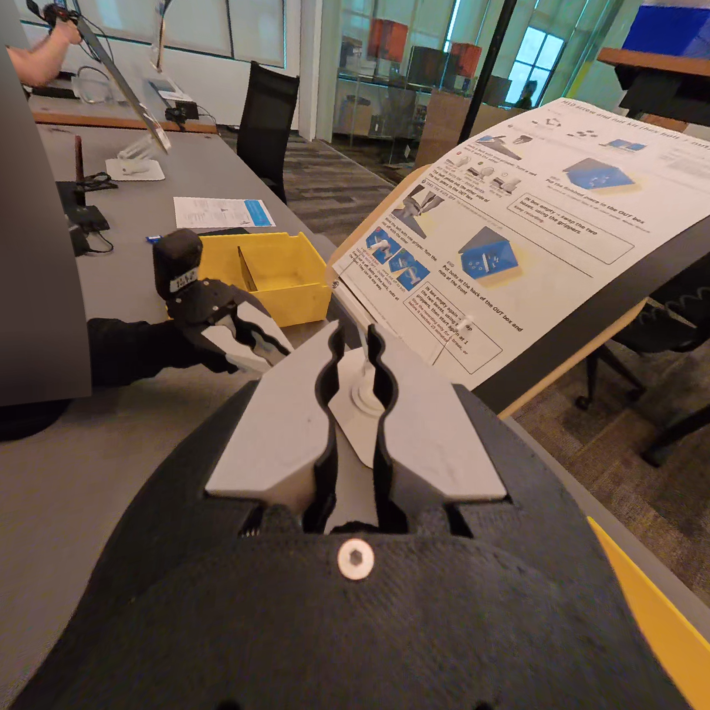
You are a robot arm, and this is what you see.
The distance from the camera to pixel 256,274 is 69.3 cm.
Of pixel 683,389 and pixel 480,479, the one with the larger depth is pixel 683,389.
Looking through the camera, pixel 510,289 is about 31.4 cm away.
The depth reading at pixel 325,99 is 438.3 cm.
